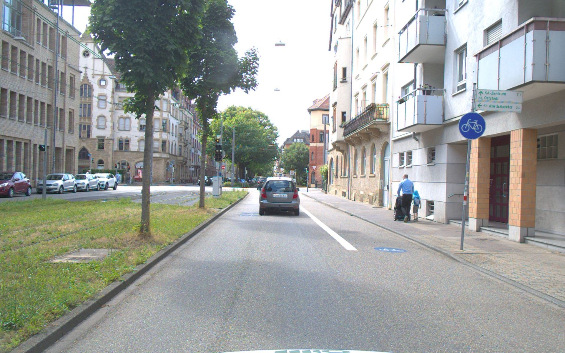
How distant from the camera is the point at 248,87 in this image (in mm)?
19216

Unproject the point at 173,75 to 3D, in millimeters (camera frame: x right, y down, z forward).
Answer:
(-2737, -2254, 11476)

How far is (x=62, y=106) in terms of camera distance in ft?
147

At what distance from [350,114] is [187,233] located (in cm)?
2705

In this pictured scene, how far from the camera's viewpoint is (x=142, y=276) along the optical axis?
7.21 m

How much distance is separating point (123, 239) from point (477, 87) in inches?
374

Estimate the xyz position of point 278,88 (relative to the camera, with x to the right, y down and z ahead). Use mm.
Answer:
(-809, -7307, 43038)

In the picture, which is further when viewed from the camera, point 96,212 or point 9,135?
point 9,135

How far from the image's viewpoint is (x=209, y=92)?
20112 millimetres

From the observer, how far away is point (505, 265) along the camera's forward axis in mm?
9231

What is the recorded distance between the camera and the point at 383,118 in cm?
2609

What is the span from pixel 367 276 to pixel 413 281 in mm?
702

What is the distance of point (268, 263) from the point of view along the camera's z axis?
844 cm

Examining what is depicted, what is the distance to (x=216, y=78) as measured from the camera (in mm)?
20004

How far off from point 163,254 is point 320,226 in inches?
304

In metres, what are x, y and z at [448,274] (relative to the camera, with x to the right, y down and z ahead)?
(2.74, 1.62, 8.07)

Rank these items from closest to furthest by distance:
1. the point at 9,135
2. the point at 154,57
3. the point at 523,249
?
the point at 154,57, the point at 523,249, the point at 9,135

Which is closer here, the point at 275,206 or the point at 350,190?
the point at 275,206

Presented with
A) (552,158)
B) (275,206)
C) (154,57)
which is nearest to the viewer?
(154,57)

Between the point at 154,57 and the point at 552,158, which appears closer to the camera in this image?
the point at 154,57

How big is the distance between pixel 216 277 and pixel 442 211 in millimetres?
12606

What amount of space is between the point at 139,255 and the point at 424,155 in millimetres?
14416

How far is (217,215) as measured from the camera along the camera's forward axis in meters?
18.3
